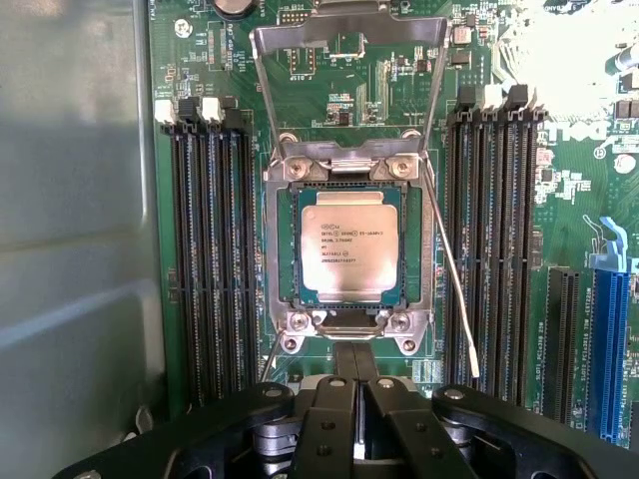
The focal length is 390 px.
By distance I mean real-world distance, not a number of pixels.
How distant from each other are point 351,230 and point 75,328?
0.112m

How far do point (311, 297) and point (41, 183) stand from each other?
109mm

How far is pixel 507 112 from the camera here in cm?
15.7

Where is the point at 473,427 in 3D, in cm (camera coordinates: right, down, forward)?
(3.8, 4.5, 9.4)

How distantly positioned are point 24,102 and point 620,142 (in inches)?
8.78

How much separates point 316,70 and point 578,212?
13.3 centimetres

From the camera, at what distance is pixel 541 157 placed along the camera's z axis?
170 mm

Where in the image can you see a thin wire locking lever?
[458,287]

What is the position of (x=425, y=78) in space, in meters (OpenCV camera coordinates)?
(0.047, -0.073, 0.171)

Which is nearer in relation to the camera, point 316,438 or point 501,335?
point 316,438

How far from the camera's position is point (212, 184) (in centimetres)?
18.1

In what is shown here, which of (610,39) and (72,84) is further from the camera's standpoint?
(610,39)

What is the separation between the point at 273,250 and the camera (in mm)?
181

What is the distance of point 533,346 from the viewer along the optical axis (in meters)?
0.181

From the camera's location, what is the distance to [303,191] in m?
0.173

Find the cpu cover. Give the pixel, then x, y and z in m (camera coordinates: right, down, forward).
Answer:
[300, 30], at (-0.006, -0.062, 0.114)

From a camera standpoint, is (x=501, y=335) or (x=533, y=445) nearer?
(x=533, y=445)

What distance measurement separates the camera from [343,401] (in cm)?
10.0

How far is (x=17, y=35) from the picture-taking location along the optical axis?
4.29 inches
